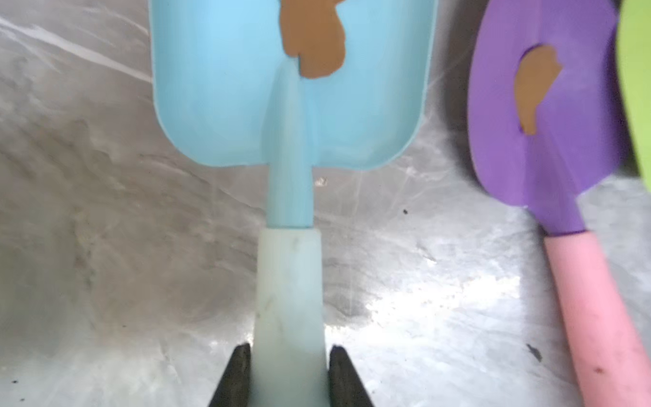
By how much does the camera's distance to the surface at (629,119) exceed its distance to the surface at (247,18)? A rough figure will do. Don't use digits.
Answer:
four centimetres
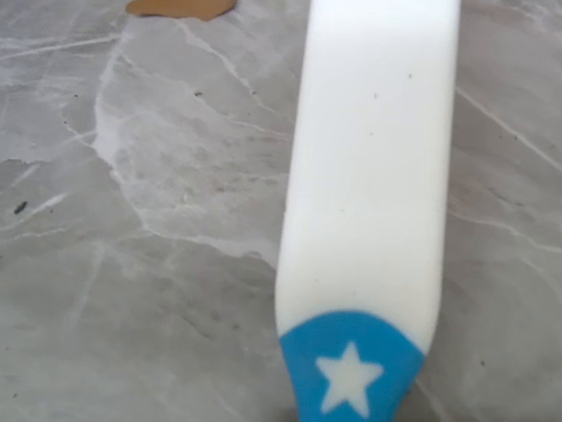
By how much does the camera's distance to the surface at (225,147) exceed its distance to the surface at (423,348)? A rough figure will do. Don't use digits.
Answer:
six centimetres
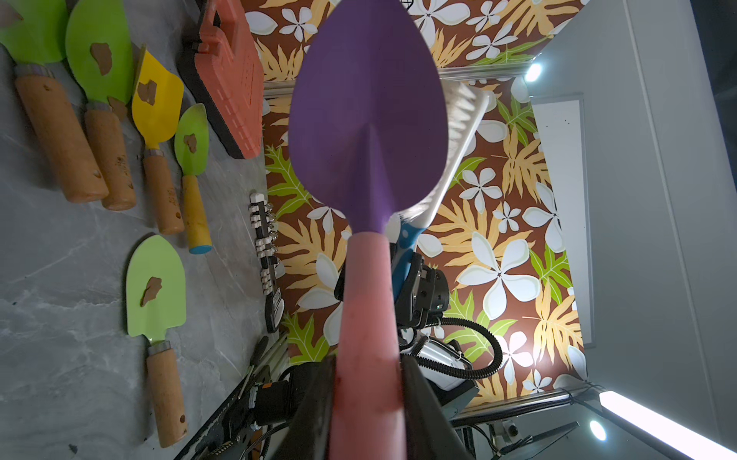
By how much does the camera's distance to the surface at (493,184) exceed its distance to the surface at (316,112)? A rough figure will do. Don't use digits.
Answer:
seventy-six centimetres
